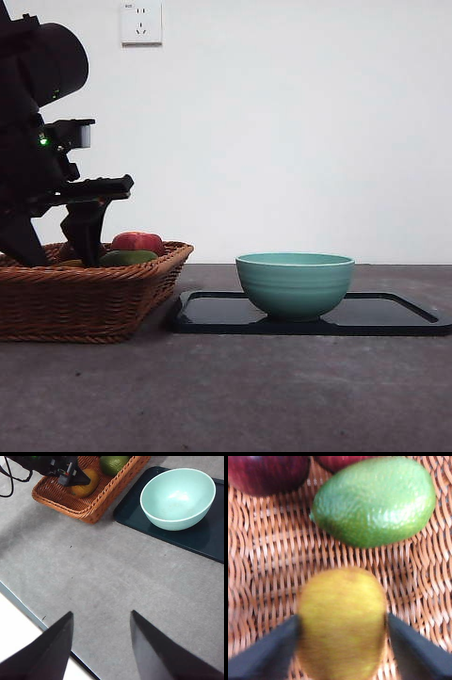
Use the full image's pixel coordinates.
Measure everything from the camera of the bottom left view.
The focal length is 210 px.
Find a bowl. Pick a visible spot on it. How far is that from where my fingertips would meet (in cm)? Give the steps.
Where the fingertips would meet: at (102, 618), depth ≈ 12.3 cm
Bowl: at (177, 498), depth ≈ 40.8 cm
Ahead = object depth - fingertip depth = 40.8 - 12.3 = 28.5 cm
Right of the fingertips ≈ 14.7 cm
Down from the fingertips ≈ -16.3 cm
Distance = √(ahead² + right² + down²) = √(28.5² + 14.7² + (-16.3)²) = 36.0 cm
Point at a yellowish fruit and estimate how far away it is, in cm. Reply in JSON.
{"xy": [85, 491], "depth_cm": 46.7}
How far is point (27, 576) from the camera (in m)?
0.457
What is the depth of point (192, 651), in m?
0.291
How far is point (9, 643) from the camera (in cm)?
39.2
